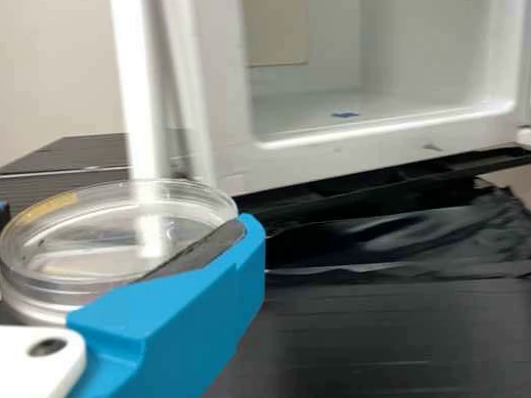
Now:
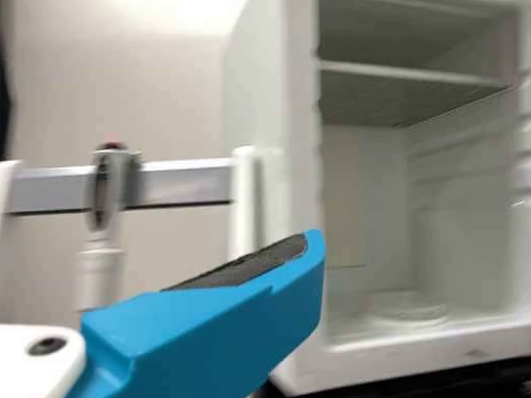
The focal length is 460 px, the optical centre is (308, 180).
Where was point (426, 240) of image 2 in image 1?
[380, 29]
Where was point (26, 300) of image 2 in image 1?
out of view
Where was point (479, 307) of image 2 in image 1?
[436, 101]
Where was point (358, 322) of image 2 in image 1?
[297, 119]
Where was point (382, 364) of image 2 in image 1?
[322, 162]
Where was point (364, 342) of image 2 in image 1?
[302, 137]
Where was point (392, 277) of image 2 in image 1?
[339, 75]
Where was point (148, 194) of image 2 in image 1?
out of view
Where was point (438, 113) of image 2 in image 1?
out of view
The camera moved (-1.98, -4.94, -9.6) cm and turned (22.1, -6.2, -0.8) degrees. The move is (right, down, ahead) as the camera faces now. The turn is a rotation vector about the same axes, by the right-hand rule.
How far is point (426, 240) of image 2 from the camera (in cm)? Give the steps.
In image 1: (380, 29)
Lens distortion: small
Without the rotation = (380, 29) rotated by (-22.1, 6.2, 0.8) degrees = (429, 212)
Shift in y = 212 - 240 = -28 px
Pixels from centre = 212 - 180 = 32 px
Depth = (focal length · move down - pixels from centre · move ahead) / shift = (460 · (-4.94) - 32 · (-9.6)) / (-28) = (-2272.4 - (-307.2)) / (-28) = -1965.2 / (-28) = 70.2 cm
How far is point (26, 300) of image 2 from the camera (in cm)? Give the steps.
In image 1: out of view, so can't triangulate
Depth by eye ≈ 90.0 cm
